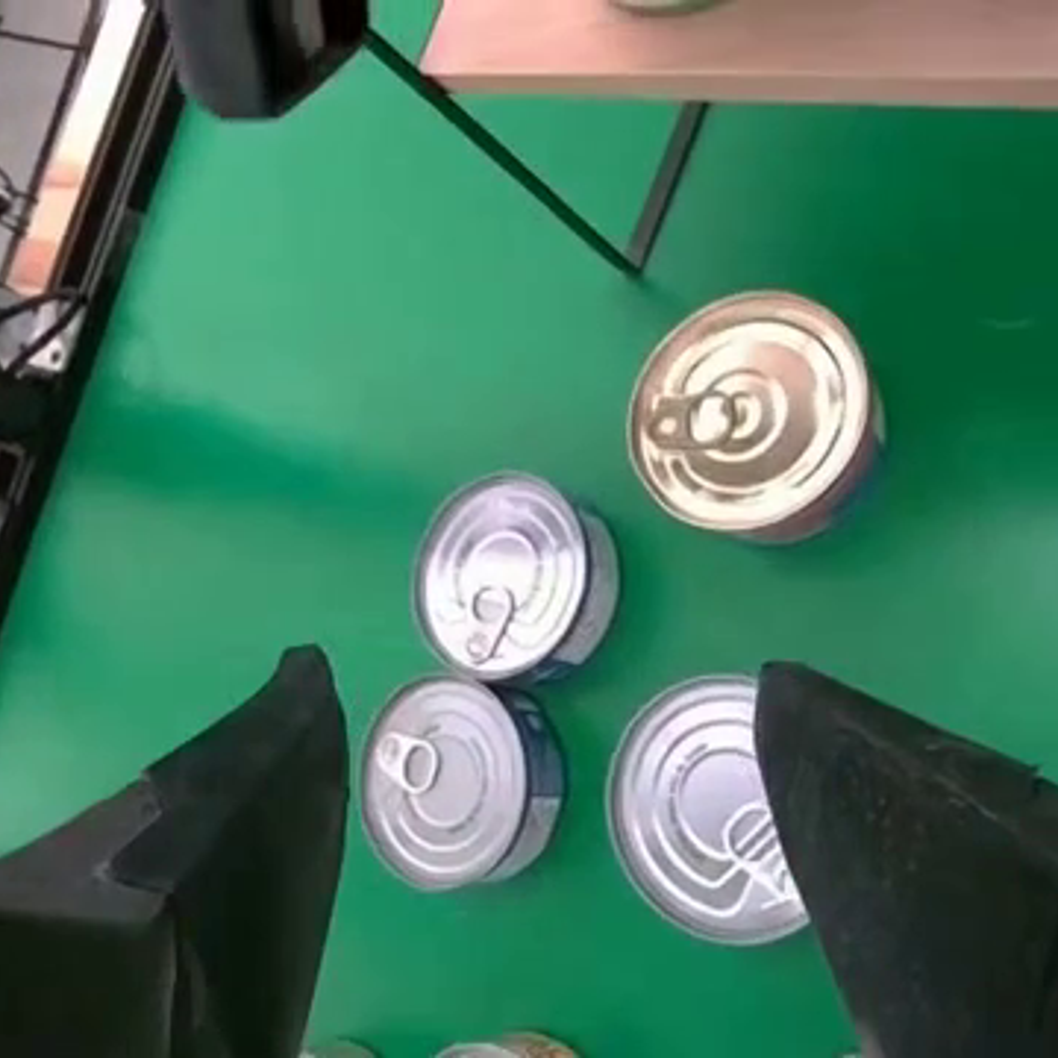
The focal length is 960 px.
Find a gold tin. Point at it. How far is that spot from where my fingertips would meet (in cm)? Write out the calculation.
Where the fingertips would meet: at (559, 698), depth: about 10.9 cm
Gold tin: at (753, 412), depth: about 33.1 cm
Forward = object depth - fingertip depth = 33.1 - 10.9 = 22.2 cm
Right of the fingertips: about 8.9 cm
Down from the fingertips: about -6.1 cm
Total distance = sqrt(forward^2 + right^2 + down^2) = sqrt(22.2^2 + 8.9^2 + (-6.1)^2) = 24.7 cm
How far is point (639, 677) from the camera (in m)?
0.38
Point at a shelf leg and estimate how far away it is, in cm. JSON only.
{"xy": [665, 180], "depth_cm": 42.4}
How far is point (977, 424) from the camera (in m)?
0.33
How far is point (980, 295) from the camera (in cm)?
33.5
